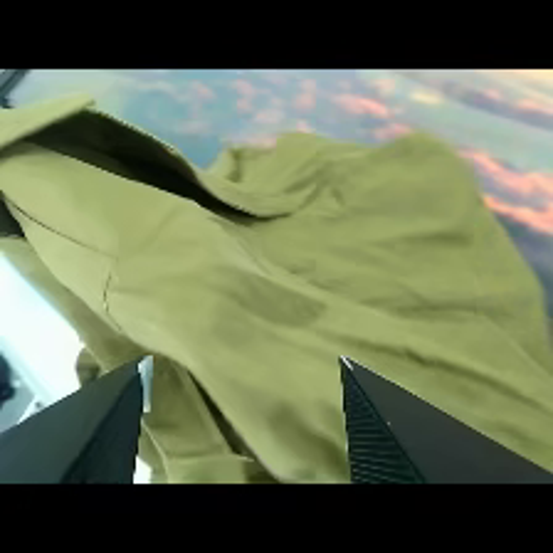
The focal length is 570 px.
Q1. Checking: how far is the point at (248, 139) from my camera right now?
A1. ~604 mm

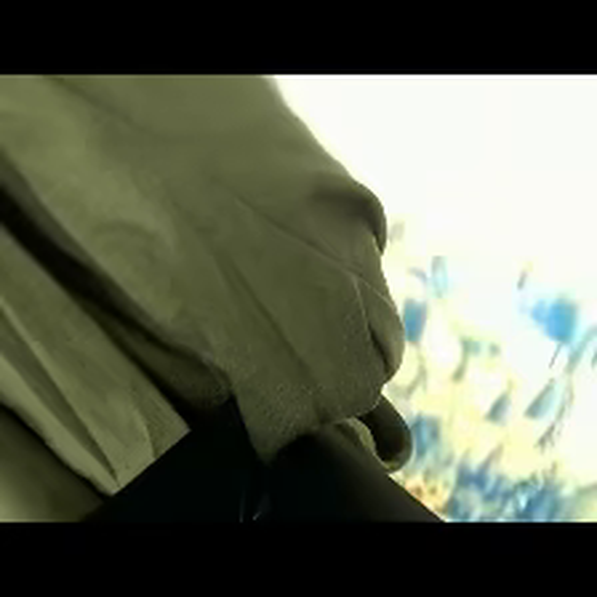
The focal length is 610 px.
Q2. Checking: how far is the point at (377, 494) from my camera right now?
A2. ~150 mm

